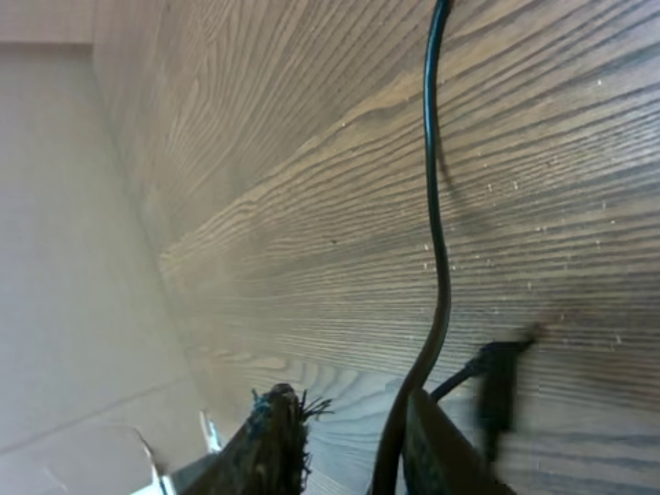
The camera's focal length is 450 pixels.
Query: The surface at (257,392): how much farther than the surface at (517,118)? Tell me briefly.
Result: About 382 mm further away.
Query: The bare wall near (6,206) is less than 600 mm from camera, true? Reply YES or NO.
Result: NO
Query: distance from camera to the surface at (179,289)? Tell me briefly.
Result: It's 746 mm away.
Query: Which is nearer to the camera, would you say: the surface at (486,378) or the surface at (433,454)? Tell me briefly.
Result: I'd say the surface at (433,454).
